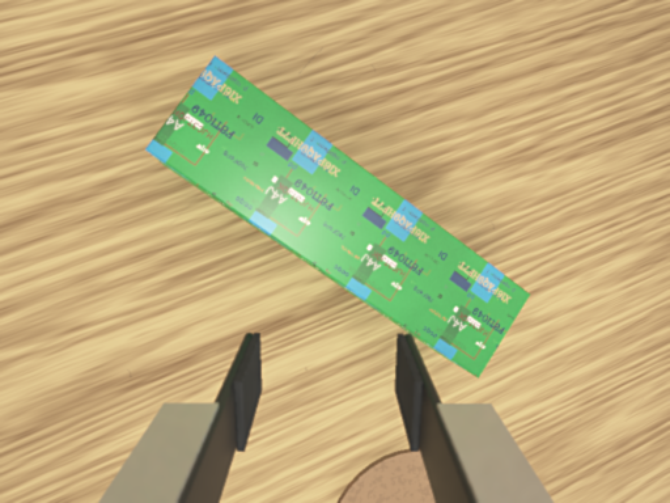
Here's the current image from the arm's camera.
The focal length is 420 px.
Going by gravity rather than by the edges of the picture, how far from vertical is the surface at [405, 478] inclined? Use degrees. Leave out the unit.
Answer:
90
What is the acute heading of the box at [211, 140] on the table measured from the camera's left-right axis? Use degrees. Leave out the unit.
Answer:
35
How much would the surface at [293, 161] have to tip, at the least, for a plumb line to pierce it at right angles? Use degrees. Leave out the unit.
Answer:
0
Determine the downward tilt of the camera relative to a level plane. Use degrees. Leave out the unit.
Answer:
79
